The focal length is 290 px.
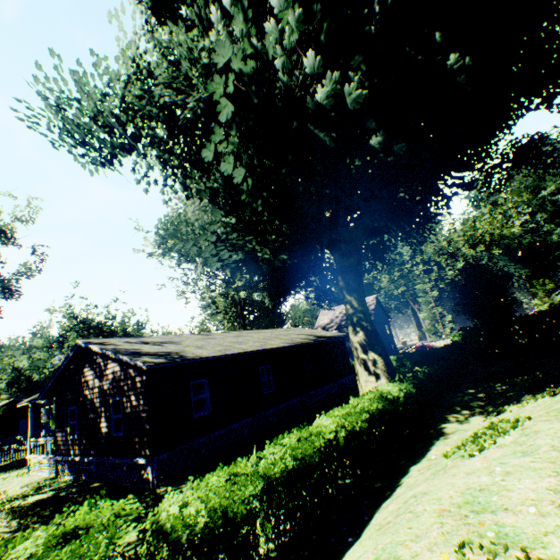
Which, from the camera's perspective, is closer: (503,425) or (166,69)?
(503,425)

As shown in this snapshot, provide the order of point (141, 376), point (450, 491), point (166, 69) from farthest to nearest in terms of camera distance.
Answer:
point (141, 376) → point (166, 69) → point (450, 491)

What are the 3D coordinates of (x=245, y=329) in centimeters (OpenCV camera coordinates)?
(-435, 614, 3556)

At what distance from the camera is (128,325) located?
174ft

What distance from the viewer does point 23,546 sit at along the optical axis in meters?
3.41

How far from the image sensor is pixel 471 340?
2567 cm

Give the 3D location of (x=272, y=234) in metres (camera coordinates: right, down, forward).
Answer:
(-0.28, -1.75, 11.00)

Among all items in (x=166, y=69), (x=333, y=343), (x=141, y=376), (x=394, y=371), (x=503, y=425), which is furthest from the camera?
(x=333, y=343)

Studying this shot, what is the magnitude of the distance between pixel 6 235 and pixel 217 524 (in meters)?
27.9

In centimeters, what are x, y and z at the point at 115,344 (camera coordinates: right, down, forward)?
(-825, 323, 1429)

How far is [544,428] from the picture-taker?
4.84 metres

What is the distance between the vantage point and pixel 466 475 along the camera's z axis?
457 centimetres

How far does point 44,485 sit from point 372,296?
152ft

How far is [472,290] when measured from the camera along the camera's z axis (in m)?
24.7

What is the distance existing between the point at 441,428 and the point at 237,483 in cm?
862

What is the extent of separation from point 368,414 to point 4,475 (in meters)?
26.3

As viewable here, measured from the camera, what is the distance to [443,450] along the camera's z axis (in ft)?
26.9

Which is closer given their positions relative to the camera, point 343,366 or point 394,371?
point 394,371

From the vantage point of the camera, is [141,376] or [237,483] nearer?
[237,483]

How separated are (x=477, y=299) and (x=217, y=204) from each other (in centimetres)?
2341

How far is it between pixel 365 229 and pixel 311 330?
14.2 m

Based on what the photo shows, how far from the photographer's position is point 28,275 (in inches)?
826

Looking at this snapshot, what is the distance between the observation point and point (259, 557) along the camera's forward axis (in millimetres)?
4637
